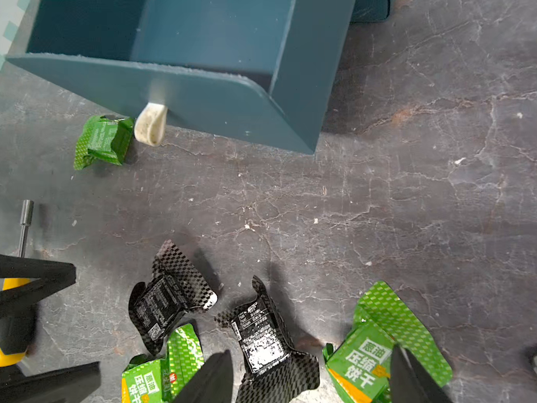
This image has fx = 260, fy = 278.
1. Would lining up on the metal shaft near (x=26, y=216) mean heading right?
No
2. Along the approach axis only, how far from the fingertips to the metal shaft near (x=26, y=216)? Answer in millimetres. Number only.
235
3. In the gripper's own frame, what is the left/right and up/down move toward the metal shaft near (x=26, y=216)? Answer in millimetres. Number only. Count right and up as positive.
-359, -50
